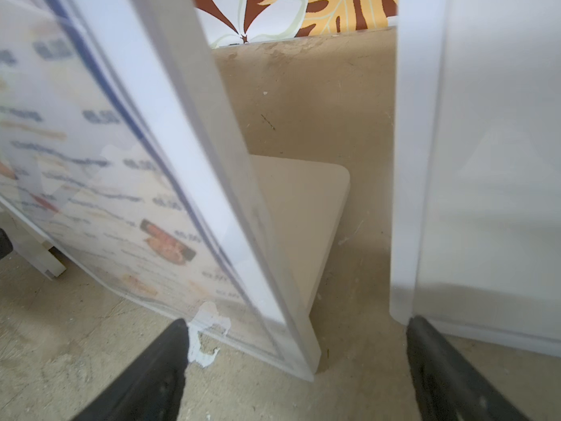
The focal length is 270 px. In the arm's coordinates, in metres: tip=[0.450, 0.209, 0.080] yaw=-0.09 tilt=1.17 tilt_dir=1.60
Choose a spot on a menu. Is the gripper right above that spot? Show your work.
Menu: at (13, 102)
Where the gripper would land: (327, 361)
Error right in the picture ≈ -0.054 m
Error up in the picture ≈ 0.035 m
Picture right, in the arm's axes = (cos(yaw), sin(yaw)) = (cos(-0.09), sin(-0.09)) = (0.996, -0.090)
Picture up, in the arm's axes = (-sin(yaw), cos(yaw)) = (0.090, 0.996)
Move = error right × picture right + error up × picture up = -0.054 × (0.996, -0.090) + 0.035 × (0.090, 0.996) = (-0.051, 0.040) m
Target = tip + move = (0.450, 0.209) + (-0.051, 0.040) = (0.399, 0.249) m
Distance to move = √((-0.051)² + 0.040²) = 0.065 m
Lined up (within 0.02 m)? 0.065 ≥ 0.02, so no
